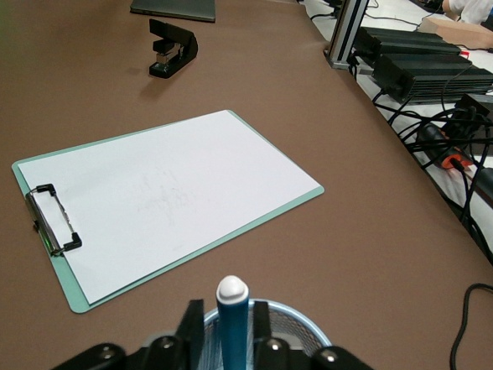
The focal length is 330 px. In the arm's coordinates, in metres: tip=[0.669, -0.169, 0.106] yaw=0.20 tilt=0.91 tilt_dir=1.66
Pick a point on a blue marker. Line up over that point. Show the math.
Blue marker: at (233, 331)
Spot straight below the gripper: (230, 321)
Gap right in the image ≈ 0.001 m
Gap up in the image ≈ -0.008 m
Image right, in the arm's axes = (cos(yaw), sin(yaw)) = (cos(0.20), sin(0.20)) = (0.980, 0.199)
Image up, in the arm's axes = (-sin(yaw), cos(yaw)) = (-0.199, 0.980)
Move = gap right · image right + gap up · image up = 0.001 · (0.980, 0.199) + (-0.008) · (-0.199, 0.980) = (0.003, -0.008) m
Target = tip + move = (0.669, -0.169) + (0.003, -0.008) = (0.672, -0.177) m
Distance to move = √(0.003² + (-0.008)²) = 0.009 m
Lined up to begin with (within 0.02 m)? 0.009 < 0.02, so yes
